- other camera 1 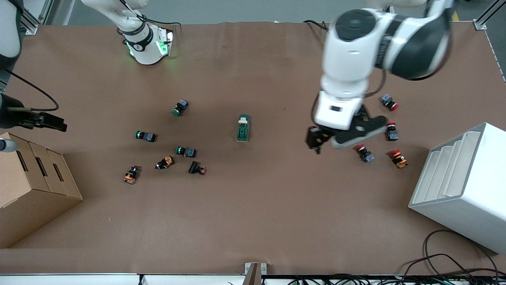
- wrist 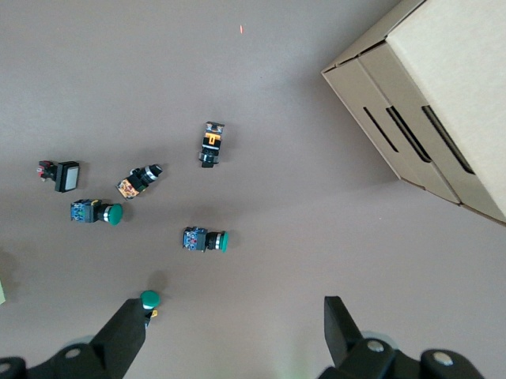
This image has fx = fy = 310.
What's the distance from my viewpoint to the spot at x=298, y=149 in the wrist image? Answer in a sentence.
The distance between the lens and the spot at x=298, y=149 in the wrist image is 54.0 cm.
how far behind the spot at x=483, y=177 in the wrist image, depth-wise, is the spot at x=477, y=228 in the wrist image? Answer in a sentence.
From the camera, the spot at x=477, y=228 in the wrist image is more distant than the spot at x=483, y=177 in the wrist image by 28.8 cm.
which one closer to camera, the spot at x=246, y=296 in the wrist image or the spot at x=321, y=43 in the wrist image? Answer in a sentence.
Measured from the camera, the closer of the spot at x=246, y=296 in the wrist image and the spot at x=321, y=43 in the wrist image is the spot at x=321, y=43 in the wrist image.
